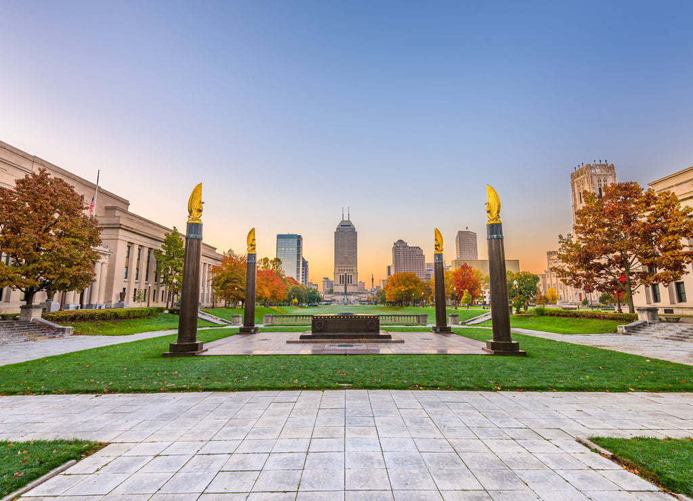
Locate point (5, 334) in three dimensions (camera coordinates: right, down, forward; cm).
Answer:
(-2124, 524, 1888)

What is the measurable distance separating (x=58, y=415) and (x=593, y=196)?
38171 millimetres

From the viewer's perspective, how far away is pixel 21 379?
9.13m

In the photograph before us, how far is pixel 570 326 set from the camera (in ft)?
87.0

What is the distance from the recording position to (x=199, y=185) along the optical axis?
1432 centimetres

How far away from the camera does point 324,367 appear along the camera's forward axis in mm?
10406

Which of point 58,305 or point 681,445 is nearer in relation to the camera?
point 681,445

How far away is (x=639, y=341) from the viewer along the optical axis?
60.2 feet

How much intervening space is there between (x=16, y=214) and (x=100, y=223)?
31073 millimetres

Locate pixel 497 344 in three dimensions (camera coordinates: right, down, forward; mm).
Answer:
(6317, 3960, 12727)

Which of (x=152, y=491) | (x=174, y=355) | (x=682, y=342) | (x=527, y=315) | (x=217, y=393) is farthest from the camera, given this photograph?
(x=527, y=315)

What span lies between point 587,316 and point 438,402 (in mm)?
29520

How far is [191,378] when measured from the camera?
9.05 meters

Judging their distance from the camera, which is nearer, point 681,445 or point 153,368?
point 681,445

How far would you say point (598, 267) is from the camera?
27.1m

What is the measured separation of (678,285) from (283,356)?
42598mm

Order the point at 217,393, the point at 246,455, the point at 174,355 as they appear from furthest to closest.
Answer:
the point at 174,355 → the point at 217,393 → the point at 246,455

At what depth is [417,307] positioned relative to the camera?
7538 cm

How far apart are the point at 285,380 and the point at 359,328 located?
9.22m

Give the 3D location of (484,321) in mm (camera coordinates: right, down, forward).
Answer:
(15382, 7935, 33719)

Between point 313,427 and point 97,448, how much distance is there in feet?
11.2

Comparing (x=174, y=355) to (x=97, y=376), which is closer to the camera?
(x=97, y=376)

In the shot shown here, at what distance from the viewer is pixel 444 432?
5297 mm
